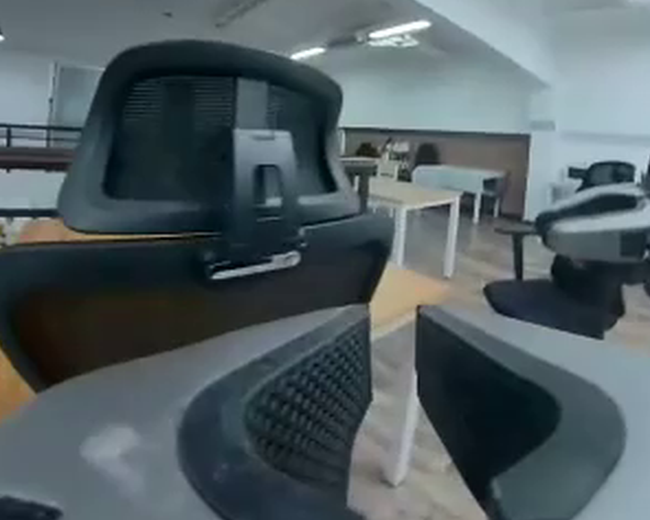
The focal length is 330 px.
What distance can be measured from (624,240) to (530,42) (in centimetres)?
447.2

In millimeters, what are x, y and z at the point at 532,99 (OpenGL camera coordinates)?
(3026, 2190, -3818)

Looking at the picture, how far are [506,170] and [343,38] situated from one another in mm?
3682

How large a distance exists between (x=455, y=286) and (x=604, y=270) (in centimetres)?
275.8

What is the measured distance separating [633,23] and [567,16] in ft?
3.13

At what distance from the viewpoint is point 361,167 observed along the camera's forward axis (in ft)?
6.44

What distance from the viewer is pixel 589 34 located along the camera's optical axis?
2.85 meters

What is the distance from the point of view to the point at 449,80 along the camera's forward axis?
15.187 ft

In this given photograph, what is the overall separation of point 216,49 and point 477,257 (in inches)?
139.53

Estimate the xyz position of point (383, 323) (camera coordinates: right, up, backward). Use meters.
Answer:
(0.130, -0.150, -0.787)

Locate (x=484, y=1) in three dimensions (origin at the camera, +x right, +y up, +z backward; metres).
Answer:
(1.523, 2.456, -2.294)

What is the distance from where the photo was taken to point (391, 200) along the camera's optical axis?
89.09 inches

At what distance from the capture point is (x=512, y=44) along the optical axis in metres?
2.73

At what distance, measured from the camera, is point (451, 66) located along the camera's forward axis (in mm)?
4514

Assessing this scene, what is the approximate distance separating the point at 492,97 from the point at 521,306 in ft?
13.75

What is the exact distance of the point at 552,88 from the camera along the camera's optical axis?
3.55 meters

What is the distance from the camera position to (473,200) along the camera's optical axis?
4807 mm

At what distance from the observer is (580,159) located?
11.821 feet
